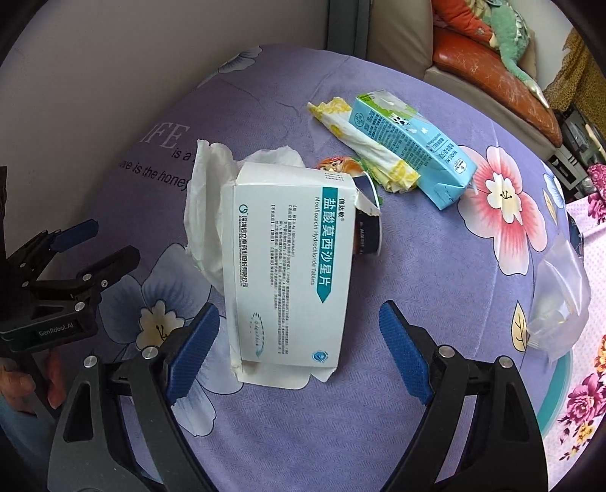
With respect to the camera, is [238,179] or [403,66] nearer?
[238,179]

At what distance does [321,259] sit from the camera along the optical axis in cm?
11.4

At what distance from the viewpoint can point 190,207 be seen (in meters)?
0.126

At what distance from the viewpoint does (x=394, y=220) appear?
0.183 m

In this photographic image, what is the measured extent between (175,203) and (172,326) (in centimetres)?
11.7

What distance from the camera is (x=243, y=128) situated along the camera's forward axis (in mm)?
228

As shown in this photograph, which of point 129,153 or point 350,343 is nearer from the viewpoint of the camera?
point 350,343

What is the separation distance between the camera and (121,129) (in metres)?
0.229

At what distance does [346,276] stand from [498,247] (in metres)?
0.179

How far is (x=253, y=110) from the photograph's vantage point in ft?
0.775

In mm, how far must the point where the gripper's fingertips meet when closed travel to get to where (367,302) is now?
60

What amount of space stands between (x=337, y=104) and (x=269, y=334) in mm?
226

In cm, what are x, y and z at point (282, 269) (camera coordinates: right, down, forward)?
(-0.9, 1.3, 11.6)

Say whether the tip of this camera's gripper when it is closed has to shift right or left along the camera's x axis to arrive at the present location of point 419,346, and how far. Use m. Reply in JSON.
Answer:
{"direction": "right", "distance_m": 0.047}

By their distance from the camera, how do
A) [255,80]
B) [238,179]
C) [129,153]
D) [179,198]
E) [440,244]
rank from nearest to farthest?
[238,179], [440,244], [179,198], [129,153], [255,80]

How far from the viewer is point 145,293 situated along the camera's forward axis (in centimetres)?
17.1

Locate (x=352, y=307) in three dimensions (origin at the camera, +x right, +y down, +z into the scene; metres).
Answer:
(0.038, 0.047, 0.163)

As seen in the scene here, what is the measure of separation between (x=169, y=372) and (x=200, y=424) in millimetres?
130

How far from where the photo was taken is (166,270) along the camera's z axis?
18.1 centimetres

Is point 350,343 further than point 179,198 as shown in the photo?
No

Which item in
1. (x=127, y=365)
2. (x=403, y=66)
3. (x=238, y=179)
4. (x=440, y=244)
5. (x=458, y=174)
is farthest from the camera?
(x=403, y=66)

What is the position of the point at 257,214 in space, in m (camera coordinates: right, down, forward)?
(-0.020, -0.015, 0.111)

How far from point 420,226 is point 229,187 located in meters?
0.155

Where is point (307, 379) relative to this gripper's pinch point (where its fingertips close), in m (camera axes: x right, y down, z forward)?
(0.005, 0.061, 0.017)

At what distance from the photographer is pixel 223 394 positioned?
144mm

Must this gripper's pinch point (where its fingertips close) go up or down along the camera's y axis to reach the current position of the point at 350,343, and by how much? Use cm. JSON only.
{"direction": "down", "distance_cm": 3.6}

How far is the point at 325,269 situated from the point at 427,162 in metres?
0.129
